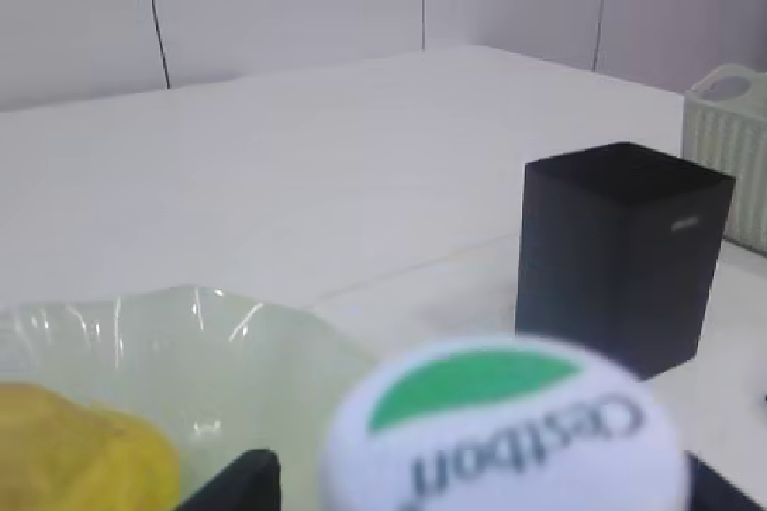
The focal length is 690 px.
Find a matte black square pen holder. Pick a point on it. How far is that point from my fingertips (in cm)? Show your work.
Where the fingertips would meet: pixel (463, 497), depth ≈ 12.0 cm
Matte black square pen holder: pixel (624, 218), depth ≈ 29.8 cm
Forward = object depth - fingertip depth = 29.8 - 12.0 = 17.8 cm
Right of the fingertips ≈ 7.2 cm
Down from the fingertips ≈ -7.3 cm
Total distance = √(forward² + right² + down²) = √(17.8² + 7.2² + (-7.3)²) = 20.5 cm
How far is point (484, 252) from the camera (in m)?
0.49
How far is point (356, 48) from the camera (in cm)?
102.8
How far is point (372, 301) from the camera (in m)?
0.43
